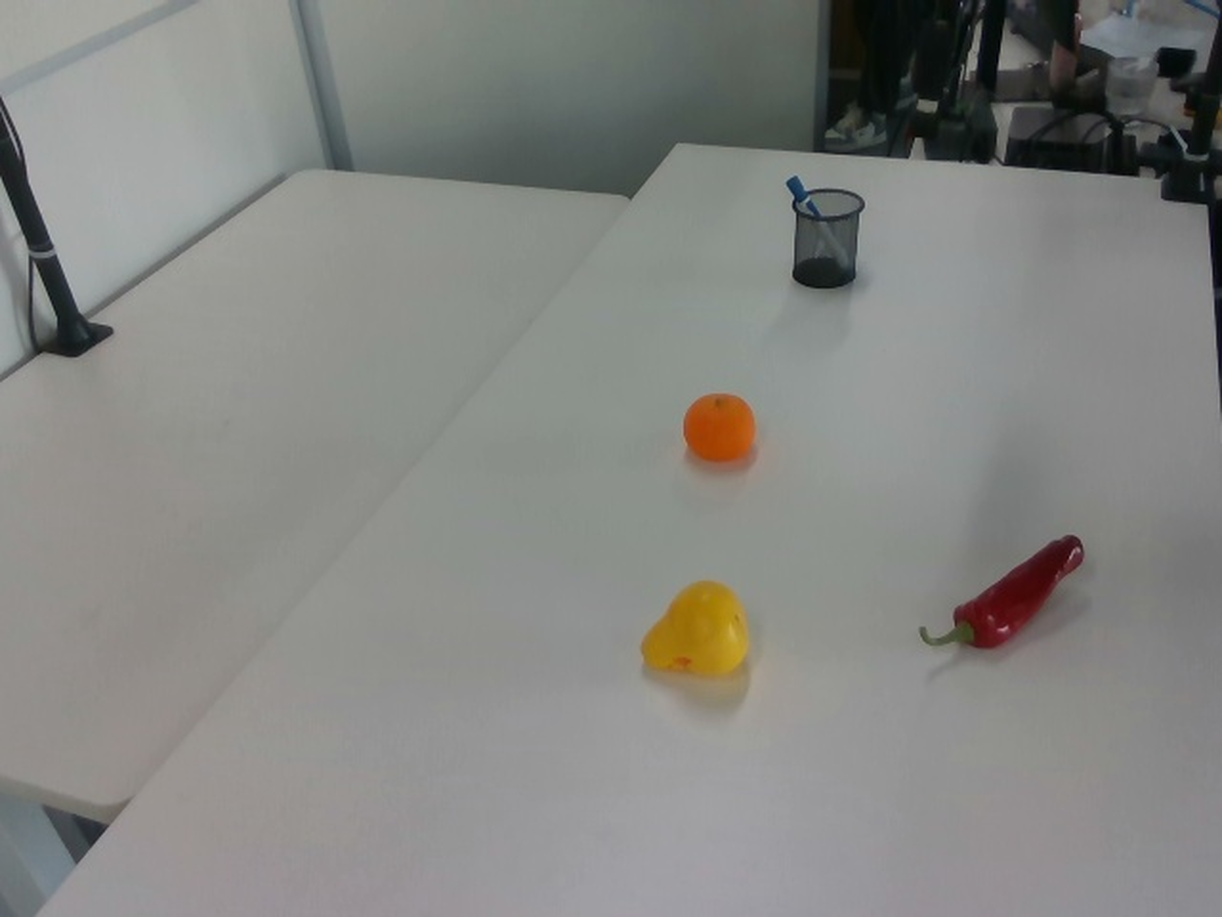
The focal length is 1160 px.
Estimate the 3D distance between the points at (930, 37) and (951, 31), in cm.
1.7
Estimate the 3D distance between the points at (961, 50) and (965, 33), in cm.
1.5
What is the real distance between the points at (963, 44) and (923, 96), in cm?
5.6
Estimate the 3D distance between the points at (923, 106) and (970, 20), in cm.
8.9
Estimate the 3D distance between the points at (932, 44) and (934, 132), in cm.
8.3
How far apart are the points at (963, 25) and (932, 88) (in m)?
0.07
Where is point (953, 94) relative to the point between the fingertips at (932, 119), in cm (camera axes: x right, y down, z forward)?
2.6, -3.0, 2.3
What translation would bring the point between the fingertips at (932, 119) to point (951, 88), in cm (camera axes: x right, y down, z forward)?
2.4, -3.5, 2.1
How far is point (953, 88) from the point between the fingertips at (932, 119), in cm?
4.7
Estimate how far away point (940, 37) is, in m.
0.96
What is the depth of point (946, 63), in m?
0.97
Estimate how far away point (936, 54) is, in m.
0.97
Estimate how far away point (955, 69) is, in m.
1.00
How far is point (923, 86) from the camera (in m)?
0.99
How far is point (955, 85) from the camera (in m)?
1.09
